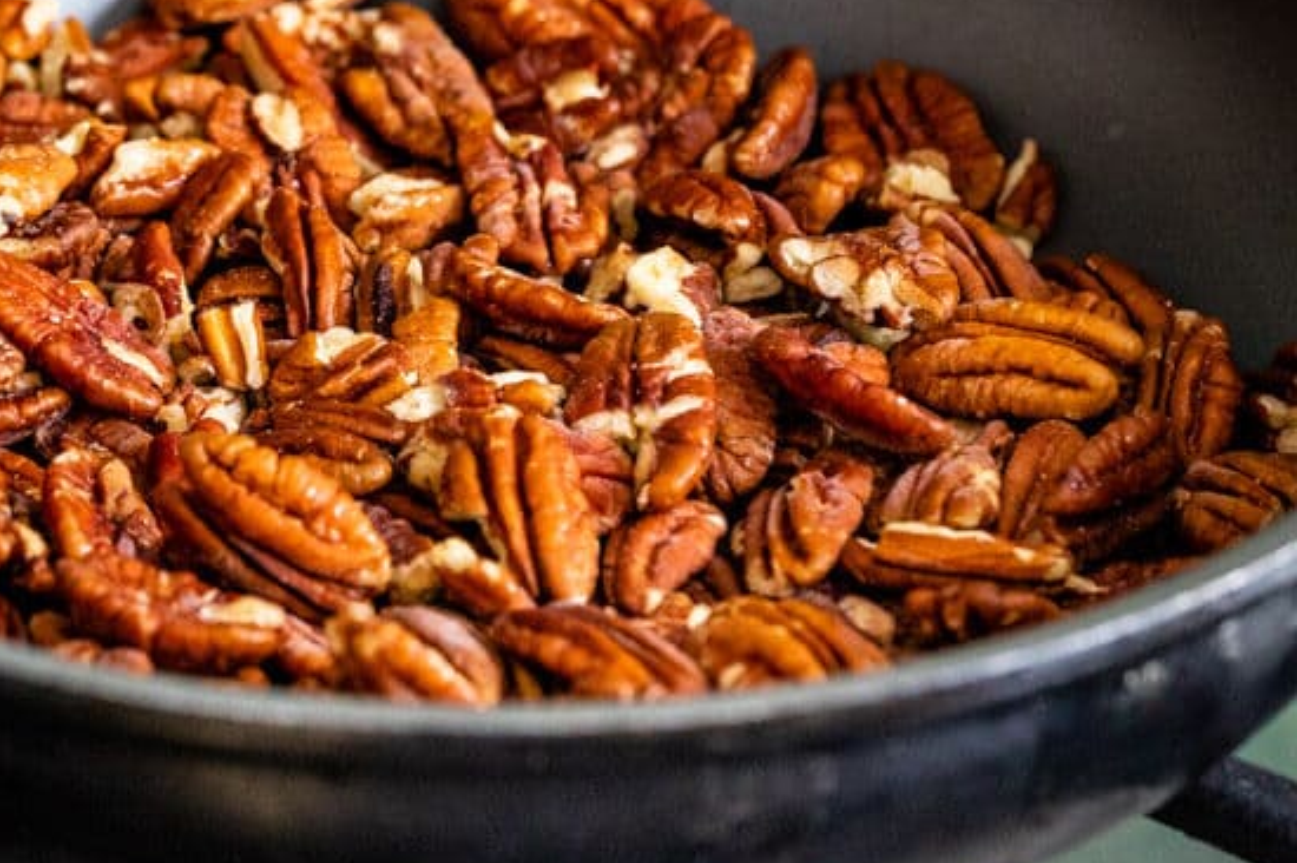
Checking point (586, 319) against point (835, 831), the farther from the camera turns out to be point (586, 319).
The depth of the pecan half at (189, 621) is 46 centimetres.
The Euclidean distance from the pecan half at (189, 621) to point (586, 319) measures 9 centimetres.
